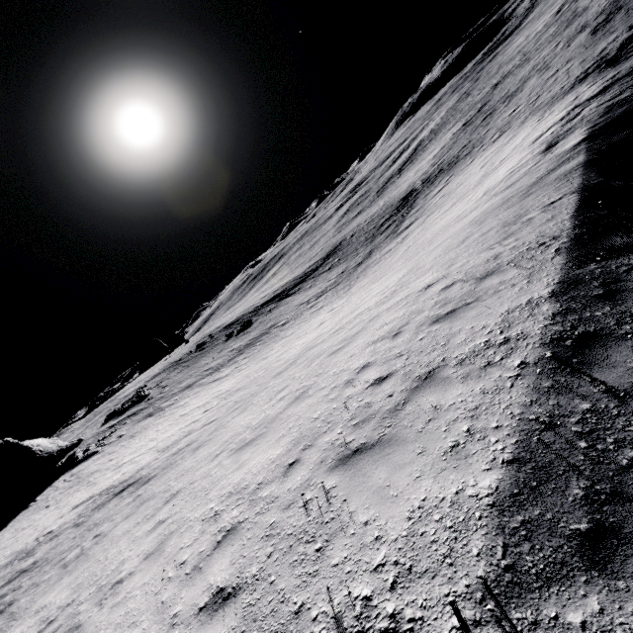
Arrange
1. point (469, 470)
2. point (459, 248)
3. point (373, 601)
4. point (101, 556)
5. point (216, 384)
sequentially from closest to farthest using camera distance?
point (373, 601)
point (469, 470)
point (101, 556)
point (459, 248)
point (216, 384)

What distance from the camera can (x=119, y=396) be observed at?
48219mm

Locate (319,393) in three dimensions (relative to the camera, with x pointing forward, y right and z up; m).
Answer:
(7.84, 0.09, -1.90)

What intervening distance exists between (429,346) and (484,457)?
3235 millimetres

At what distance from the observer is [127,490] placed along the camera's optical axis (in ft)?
39.6

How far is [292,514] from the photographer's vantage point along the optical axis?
14.5ft

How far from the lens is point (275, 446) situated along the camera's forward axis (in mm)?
6664

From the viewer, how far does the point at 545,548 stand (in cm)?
257

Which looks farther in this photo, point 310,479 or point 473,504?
point 310,479

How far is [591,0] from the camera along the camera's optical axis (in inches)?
1608

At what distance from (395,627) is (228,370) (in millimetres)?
26199

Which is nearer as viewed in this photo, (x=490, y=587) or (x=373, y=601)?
(x=490, y=587)

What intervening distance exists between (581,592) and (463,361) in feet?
11.0

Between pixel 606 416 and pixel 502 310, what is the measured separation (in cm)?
306

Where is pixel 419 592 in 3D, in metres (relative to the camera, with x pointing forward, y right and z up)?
(2.67, 0.87, -2.33)

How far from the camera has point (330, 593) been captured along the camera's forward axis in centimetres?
311

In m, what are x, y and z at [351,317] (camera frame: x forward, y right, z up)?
(14.55, 1.61, -0.07)

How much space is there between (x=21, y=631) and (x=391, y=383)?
9436 millimetres

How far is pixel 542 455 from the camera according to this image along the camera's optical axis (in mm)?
3225

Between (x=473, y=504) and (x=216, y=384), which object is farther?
(x=216, y=384)

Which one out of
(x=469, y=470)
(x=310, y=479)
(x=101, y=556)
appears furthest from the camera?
(x=101, y=556)

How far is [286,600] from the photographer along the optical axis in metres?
3.32

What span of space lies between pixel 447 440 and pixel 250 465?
4.31 meters
